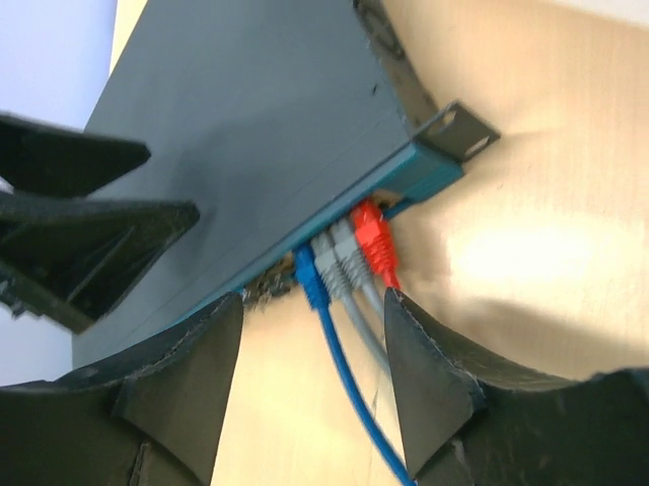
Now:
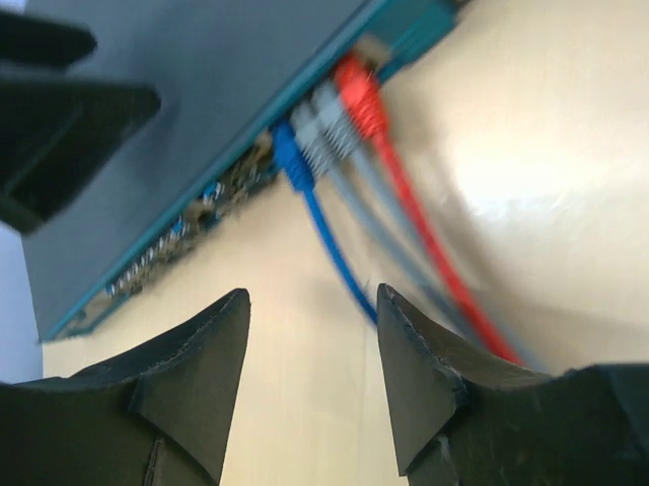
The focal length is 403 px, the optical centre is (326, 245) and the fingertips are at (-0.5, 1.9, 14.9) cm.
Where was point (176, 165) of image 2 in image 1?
[210, 265]
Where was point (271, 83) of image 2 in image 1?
[295, 214]
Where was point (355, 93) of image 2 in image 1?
[368, 235]
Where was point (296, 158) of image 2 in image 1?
[315, 279]
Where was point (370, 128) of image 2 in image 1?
[380, 267]
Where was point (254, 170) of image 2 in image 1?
[278, 278]
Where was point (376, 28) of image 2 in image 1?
[390, 182]
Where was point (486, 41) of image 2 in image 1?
[492, 189]
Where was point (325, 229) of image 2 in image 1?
[336, 343]
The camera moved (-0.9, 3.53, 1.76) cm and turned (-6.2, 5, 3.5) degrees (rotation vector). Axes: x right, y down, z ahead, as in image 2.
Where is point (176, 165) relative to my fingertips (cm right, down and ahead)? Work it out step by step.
In image 1: (210, 265)
Lens distortion: small
Corrected for the turn = (210, 265) rotated by (6.2, -5, -3.5) degrees = (171, 230)
Disparity in y = 230 - 165 = 65 px
Pixels from centre = 230 - 245 = -15 px
Depth = (focal length * move down - pixels from centre * move ahead) / disparity = (403 * 3.53 - (-15) * 1.76) / 65 = (1422.59 - (-26.4)) / 65 = 1448.99 / 65 = 22.3 cm
Right of the camera = (x - centre x) * depth / focal length = (176 - 326) * 22.3 / 403 = -8.3 cm
Down from the camera = (y - centre y) * depth / focal length = (165 - 245) * 22.3 / 403 = -4.4 cm
From the fingertips = (right, down, depth) - fingertips = (-8.3, -4.4, 22.3) - (-0.5, 1.9, 14.9) = (-7.8, -6.3, 7.4) cm
If I closed now, would that point be between the fingertips? no
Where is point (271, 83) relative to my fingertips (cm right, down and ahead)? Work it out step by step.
In image 1: (295, 214)
Lens distortion: small
Corrected for the turn = (295, 214) rotated by (6.2, -5, -3.5) degrees = (255, 172)
Disparity in y = 172 - 83 = 89 px
Pixels from centre = 172 - 245 = -73 px
Depth = (focal length * move down - pixels from centre * move ahead) / disparity = (403 * 3.53 - (-73) * 1.76) / 89 = (1422.59 - (-128.48)) / 89 = 1551.07 / 89 = 17.4 cm
Right of the camera = (x - centre x) * depth / focal length = (271 - 326) * 17.4 / 403 = -2.4 cm
Down from the camera = (y - centre y) * depth / focal length = (83 - 245) * 17.4 / 403 = -7.0 cm
From the fingertips = (right, down, depth) - fingertips = (-2.4, -7.0, 17.4) - (-0.5, 1.9, 14.9) = (-1.9, -8.9, 2.5) cm
If I closed now, would that point be between the fingertips? no
